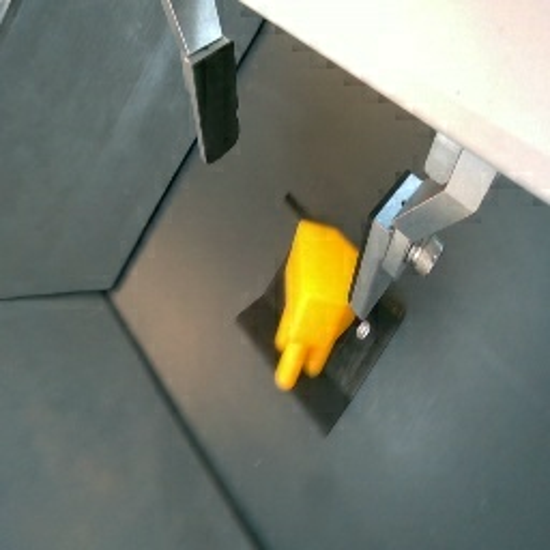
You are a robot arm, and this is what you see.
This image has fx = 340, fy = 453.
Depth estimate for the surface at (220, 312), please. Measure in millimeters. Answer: 383
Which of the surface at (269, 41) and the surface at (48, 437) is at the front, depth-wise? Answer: surface at (48, 437)
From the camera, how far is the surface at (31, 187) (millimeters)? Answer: 391
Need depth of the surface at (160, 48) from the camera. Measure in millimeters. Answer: 381
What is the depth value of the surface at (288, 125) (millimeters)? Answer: 377
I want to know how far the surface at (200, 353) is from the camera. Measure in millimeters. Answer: 387
